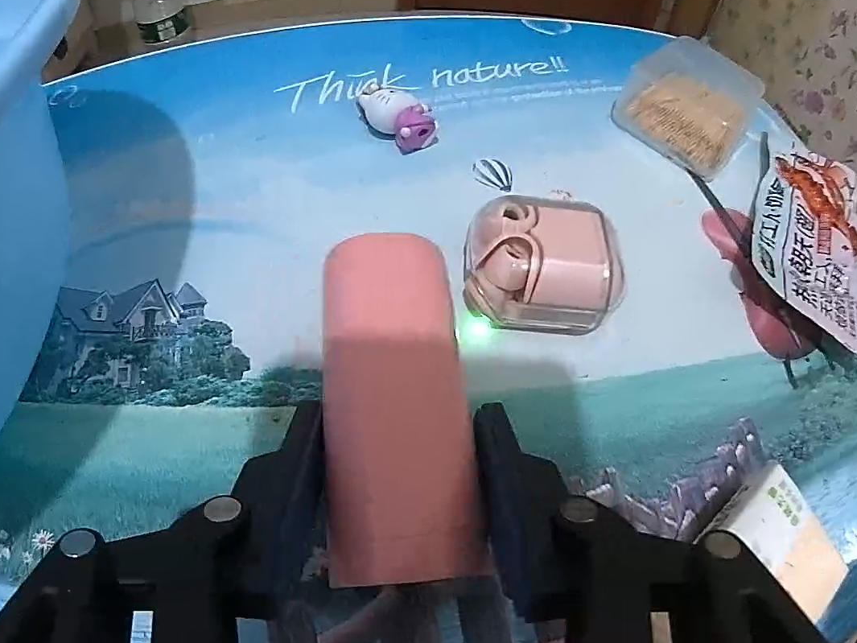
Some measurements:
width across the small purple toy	2.0 cm
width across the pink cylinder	3.3 cm
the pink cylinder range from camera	9.3 cm
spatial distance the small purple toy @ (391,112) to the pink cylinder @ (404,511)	15.0 cm
